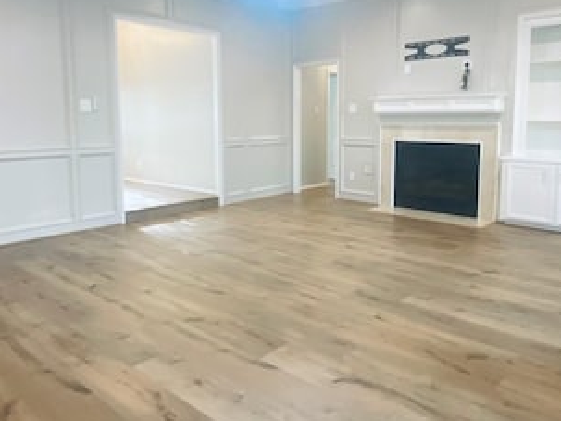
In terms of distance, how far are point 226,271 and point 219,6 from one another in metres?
3.86

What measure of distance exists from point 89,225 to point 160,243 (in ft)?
3.64

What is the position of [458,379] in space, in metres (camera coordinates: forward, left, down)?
(2.23, -0.81, 0.74)

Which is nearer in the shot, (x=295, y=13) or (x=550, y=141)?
(x=550, y=141)

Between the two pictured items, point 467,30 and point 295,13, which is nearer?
point 467,30

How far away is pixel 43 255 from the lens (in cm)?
426

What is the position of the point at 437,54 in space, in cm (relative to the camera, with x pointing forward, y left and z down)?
(560, -192, -192)

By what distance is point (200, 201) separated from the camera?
6.28 m

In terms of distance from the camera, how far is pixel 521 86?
5028 mm

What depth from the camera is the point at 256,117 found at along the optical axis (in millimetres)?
6740

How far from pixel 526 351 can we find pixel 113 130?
442 cm

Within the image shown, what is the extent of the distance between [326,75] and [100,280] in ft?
18.8

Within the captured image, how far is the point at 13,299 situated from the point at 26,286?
0.78ft

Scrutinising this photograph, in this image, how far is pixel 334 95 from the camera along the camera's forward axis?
871cm

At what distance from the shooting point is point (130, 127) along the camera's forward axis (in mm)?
7980

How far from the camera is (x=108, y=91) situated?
5.10 m

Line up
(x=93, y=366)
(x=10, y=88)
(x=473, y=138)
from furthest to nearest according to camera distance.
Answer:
(x=473, y=138), (x=10, y=88), (x=93, y=366)

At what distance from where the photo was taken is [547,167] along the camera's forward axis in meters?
4.83

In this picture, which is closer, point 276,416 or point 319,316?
point 276,416

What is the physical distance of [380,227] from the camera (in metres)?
5.15

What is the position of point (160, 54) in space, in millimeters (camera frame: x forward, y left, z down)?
(7014, 1795, -2374)

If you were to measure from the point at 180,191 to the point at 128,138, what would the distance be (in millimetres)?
1828

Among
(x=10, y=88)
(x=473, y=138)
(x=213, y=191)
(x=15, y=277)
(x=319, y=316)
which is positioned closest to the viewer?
(x=319, y=316)
